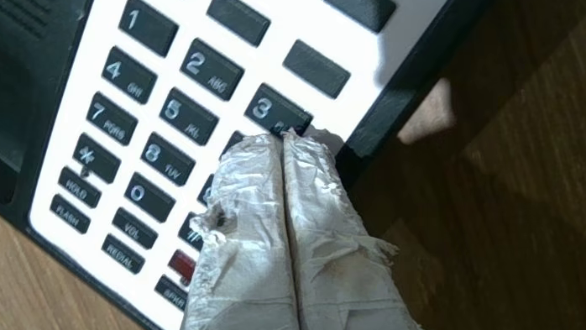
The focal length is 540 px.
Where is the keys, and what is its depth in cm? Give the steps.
Pixel: (184, 105)
Edges: (165, 101), (212, 133)
Span in the image = sqrt((212 - 165)^2 + (133 - 101)^2) = 57 px
Real span ≈ 1.5 cm
Depth = focal length * real span / span in the image = 540 * 1.5 / 57 = 14.2 cm
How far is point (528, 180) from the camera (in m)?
0.150
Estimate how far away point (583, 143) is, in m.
0.142
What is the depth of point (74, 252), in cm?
18.1
